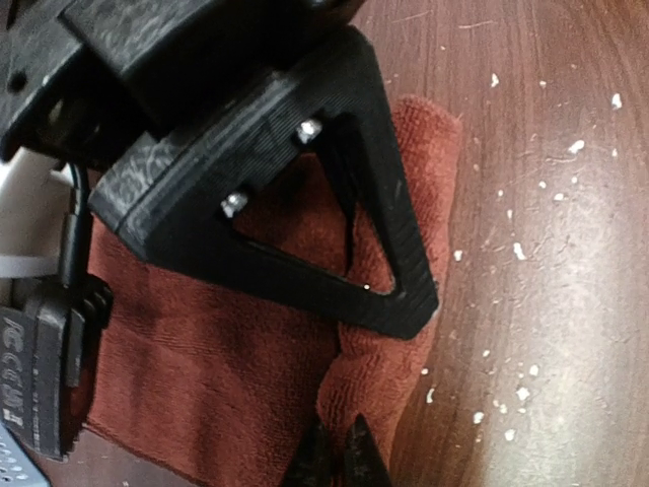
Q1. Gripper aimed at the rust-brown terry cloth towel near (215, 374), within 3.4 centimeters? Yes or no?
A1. no

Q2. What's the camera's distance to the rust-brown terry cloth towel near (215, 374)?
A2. 12.2 centimeters

